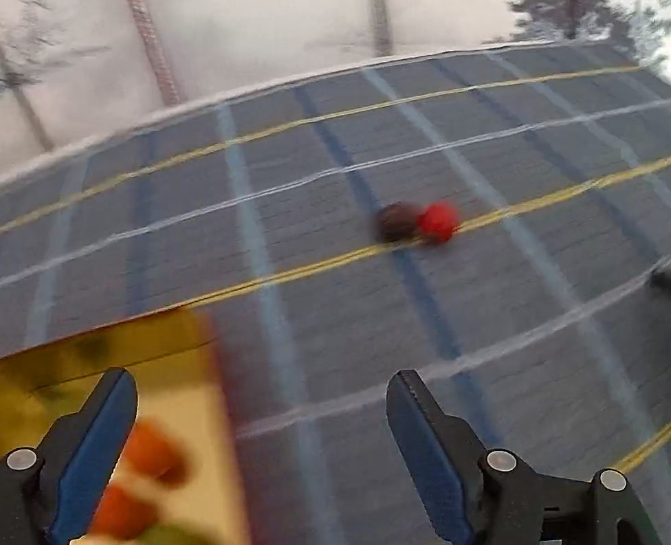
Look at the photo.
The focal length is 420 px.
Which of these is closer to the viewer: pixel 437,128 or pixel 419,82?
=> Pixel 437,128.
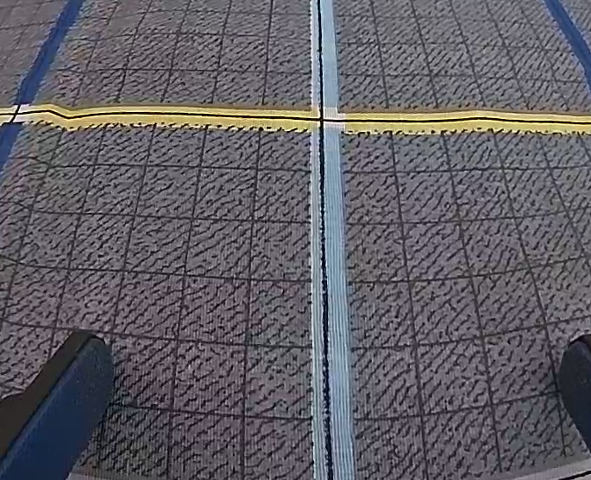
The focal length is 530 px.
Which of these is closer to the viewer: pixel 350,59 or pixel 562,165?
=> Pixel 562,165.
